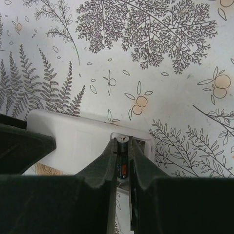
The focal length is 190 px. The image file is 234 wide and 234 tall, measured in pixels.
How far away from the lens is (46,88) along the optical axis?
20.5cm

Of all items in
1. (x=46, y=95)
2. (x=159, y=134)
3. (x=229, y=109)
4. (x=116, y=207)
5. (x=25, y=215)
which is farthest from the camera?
(x=46, y=95)

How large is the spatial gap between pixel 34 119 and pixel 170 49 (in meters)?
0.142

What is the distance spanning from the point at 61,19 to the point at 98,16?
0.042 meters

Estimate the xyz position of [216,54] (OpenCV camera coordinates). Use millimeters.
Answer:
(68, -43, 129)

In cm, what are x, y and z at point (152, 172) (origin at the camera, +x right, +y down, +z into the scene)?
(1.5, 2.4, 8.2)

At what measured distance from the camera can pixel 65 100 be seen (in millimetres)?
194

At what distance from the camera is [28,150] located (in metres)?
0.158

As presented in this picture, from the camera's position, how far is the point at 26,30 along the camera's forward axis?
0.687ft

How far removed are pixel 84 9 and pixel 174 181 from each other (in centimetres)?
18.1

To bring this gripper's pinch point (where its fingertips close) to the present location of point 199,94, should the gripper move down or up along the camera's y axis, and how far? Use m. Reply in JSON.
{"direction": "up", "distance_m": 0.037}

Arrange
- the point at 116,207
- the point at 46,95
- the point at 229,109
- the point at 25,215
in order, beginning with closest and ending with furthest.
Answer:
1. the point at 25,215
2. the point at 229,109
3. the point at 116,207
4. the point at 46,95

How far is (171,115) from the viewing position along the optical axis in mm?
147

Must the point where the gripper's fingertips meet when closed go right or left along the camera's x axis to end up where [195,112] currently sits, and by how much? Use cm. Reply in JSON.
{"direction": "right", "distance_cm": 5.3}

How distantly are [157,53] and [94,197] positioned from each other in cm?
12.8

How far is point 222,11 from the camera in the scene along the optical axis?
124 millimetres

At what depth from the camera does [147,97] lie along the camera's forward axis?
0.155 m

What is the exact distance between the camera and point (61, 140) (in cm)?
17.8

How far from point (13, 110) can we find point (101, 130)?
0.133m

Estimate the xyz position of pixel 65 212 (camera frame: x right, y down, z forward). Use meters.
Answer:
(-0.008, 0.015, 0.031)

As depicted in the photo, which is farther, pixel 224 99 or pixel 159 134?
pixel 159 134

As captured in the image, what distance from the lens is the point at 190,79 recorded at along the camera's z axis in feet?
0.453

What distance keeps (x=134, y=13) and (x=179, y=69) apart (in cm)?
5.9

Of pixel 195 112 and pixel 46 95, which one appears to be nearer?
pixel 195 112

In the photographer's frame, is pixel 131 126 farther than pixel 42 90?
No

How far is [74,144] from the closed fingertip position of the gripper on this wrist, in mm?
49

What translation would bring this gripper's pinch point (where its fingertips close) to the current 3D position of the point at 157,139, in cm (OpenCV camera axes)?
(2.7, -0.3, 0.6)
